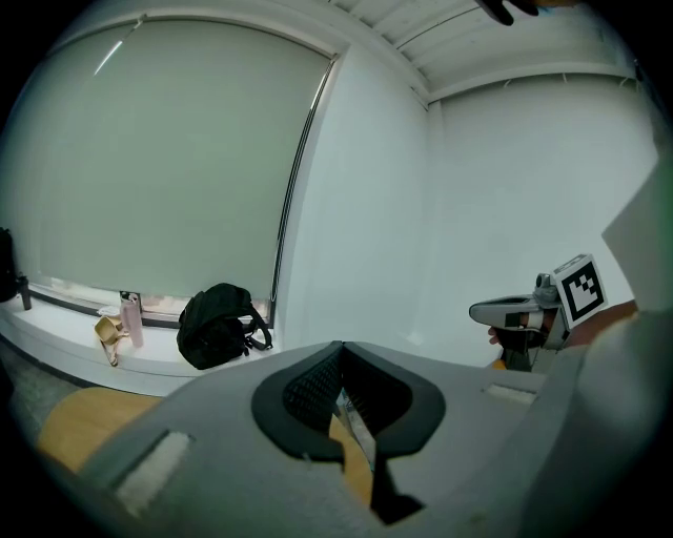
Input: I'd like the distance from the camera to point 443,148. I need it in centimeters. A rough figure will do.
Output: 106 cm
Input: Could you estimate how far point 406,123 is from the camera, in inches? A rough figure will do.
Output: 38 in
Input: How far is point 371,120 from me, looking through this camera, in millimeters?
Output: 790 mm
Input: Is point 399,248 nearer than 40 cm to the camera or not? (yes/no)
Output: no
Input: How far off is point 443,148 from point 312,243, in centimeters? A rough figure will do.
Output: 142 cm
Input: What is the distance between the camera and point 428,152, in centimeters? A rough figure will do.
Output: 117 cm
